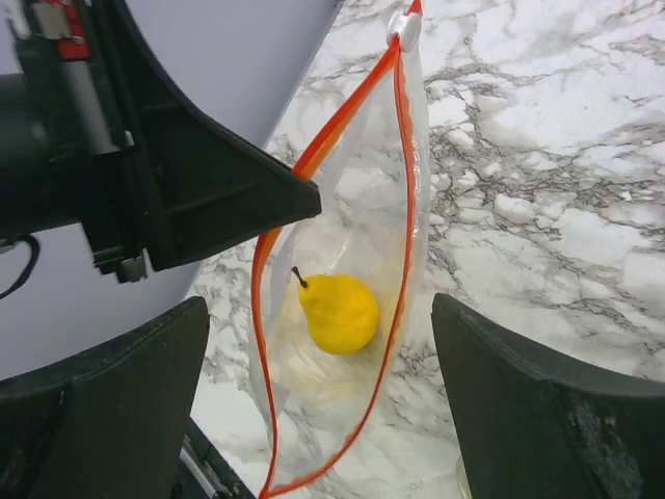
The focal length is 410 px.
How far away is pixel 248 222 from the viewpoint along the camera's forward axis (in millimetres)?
189

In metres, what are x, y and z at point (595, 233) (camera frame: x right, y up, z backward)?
(0.206, 0.014, -0.319)

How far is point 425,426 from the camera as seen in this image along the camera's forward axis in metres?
0.34

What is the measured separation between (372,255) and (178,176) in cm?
29.1

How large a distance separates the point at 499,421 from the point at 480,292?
0.28 meters

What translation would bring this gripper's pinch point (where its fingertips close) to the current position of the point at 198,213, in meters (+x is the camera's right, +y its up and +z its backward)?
(-0.052, 0.036, -0.025)

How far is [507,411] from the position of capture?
3.34 inches

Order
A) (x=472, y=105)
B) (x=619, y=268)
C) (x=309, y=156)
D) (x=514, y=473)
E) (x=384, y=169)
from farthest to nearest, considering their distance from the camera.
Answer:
(x=384, y=169), (x=472, y=105), (x=619, y=268), (x=309, y=156), (x=514, y=473)

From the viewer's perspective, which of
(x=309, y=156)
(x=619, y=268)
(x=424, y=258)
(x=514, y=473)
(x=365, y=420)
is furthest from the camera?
(x=424, y=258)

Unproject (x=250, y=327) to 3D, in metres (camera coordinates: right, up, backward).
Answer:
(-0.103, -0.093, -0.500)

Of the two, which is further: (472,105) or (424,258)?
(472,105)

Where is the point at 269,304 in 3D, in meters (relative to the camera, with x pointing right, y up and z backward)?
(-0.080, -0.064, -0.497)

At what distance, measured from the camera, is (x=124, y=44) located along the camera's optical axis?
139 mm

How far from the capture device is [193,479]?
0.46m

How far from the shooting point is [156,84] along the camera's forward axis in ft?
0.49

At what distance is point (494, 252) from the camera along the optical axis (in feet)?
1.18

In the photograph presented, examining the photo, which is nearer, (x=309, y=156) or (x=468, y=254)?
(x=309, y=156)

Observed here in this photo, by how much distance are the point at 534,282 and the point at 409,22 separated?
0.792ft

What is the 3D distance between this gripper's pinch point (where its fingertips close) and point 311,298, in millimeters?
212

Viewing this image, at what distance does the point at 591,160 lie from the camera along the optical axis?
33.9cm

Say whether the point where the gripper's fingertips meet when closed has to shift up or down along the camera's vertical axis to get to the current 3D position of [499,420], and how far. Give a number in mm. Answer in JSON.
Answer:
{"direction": "down", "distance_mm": 18}

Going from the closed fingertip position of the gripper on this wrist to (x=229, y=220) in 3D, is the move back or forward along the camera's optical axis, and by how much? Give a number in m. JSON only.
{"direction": "forward", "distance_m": 0.034}

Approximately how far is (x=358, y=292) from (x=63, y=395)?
0.32 metres

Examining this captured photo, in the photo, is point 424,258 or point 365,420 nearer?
point 365,420

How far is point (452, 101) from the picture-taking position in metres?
0.44

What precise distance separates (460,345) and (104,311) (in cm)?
59.3

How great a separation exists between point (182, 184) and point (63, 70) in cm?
5.6
